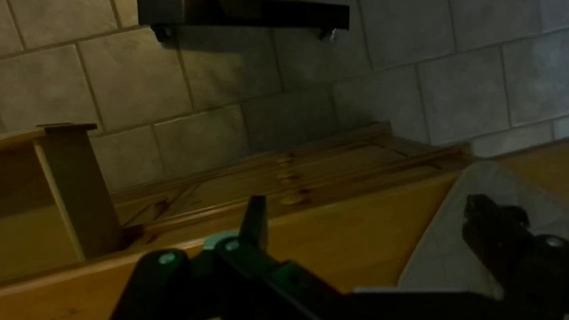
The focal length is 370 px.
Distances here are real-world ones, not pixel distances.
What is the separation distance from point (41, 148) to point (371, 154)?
670 mm

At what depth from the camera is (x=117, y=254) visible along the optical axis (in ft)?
1.482

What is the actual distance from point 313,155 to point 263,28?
1.562 feet

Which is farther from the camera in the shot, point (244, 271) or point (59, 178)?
point (59, 178)

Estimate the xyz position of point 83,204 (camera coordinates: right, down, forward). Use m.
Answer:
(-0.316, 0.071, 0.593)

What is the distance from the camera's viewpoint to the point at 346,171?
2.567ft

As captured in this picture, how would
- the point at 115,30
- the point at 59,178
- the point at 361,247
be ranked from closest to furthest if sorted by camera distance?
the point at 361,247 → the point at 59,178 → the point at 115,30

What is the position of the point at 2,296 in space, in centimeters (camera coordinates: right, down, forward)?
(-32.3, 15.6, 43.4)

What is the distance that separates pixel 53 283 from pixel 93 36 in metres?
1.025

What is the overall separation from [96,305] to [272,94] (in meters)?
0.935

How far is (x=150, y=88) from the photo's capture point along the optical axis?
1255 mm

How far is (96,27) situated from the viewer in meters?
1.223

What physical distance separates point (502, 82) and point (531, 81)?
0.341 ft

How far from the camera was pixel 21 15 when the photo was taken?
1.214 meters

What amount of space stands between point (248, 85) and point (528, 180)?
983 millimetres

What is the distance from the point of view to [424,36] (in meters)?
1.244

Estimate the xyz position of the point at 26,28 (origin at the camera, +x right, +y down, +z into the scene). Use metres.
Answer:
(-0.827, -0.424, 1.220)

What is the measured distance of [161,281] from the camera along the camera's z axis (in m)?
0.098

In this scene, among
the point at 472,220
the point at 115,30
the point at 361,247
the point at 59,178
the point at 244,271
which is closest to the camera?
the point at 244,271

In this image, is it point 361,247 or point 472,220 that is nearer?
point 472,220

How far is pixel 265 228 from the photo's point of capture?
14.6 cm

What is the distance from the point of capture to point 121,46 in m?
1.233

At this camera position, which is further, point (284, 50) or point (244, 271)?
point (284, 50)
